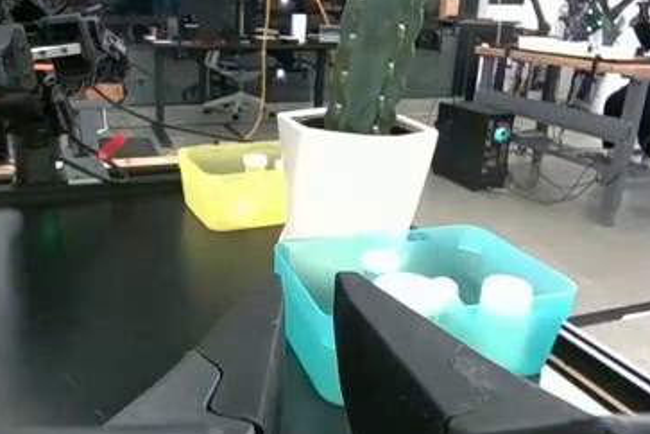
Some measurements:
Find: distance between gripper tips and the teal bin seen at (464, 253). Measure in millimeters.
Answer:
394 mm
